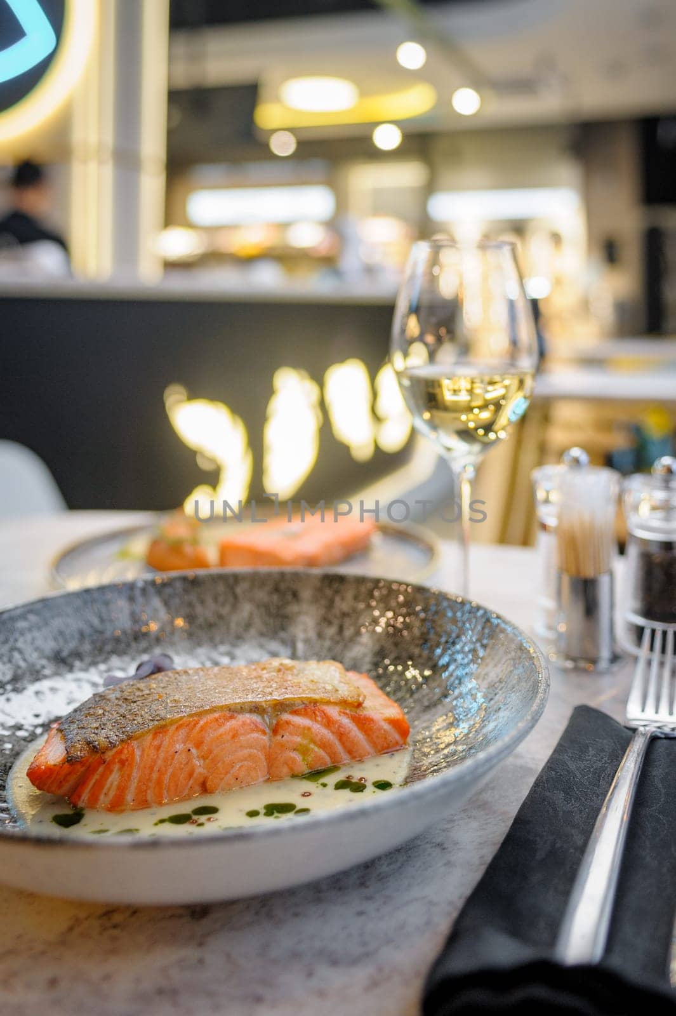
Question: To pick up the white wine glass, how wide is it across? A rough figure will do.
Answer: 71 millimeters.

Question: How long is the glass condiment jar located at [547, 534] in reality? A rough figure will do.
Answer: 95 millimeters.

Question: Actual length of the grilled salmon fillet located at [213, 733], please. A rough figure will do.
Answer: 138 millimeters.

Question: Please estimate the real-world length of the purple garnish, taking its longest visible dimension. A rough figure will do.
Answer: 29 millimeters.

Question: Please, the length of the toothpick holder located at [586, 569]? A rough figure will do.
Answer: 97 millimeters.

